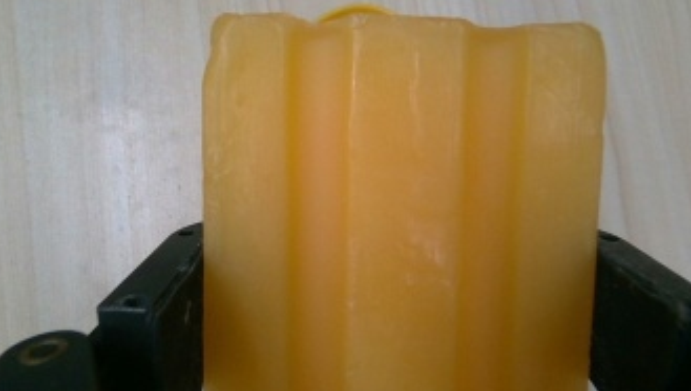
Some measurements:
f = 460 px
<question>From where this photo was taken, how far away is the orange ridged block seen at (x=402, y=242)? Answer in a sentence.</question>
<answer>The orange ridged block seen at (x=402, y=242) lies at roughly 3 inches from the camera.</answer>
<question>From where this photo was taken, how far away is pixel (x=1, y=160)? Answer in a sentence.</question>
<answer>Pixel (x=1, y=160) lies at roughly 8 inches from the camera.</answer>
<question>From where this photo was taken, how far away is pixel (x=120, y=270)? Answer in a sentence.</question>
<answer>Pixel (x=120, y=270) lies at roughly 8 inches from the camera.</answer>
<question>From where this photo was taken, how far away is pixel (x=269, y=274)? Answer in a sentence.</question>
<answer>Pixel (x=269, y=274) lies at roughly 3 inches from the camera.</answer>
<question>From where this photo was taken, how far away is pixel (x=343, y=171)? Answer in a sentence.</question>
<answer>Pixel (x=343, y=171) lies at roughly 3 inches from the camera.</answer>
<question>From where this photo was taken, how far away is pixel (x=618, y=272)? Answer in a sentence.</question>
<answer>Pixel (x=618, y=272) lies at roughly 3 inches from the camera.</answer>
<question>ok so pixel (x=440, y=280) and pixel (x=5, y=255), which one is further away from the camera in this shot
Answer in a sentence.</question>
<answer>When pixel (x=440, y=280) and pixel (x=5, y=255) are compared by camera distance, the farther is pixel (x=5, y=255).</answer>
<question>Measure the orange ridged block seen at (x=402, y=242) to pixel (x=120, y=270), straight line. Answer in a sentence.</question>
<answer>The distance of the orange ridged block seen at (x=402, y=242) from pixel (x=120, y=270) is about 6 inches.</answer>
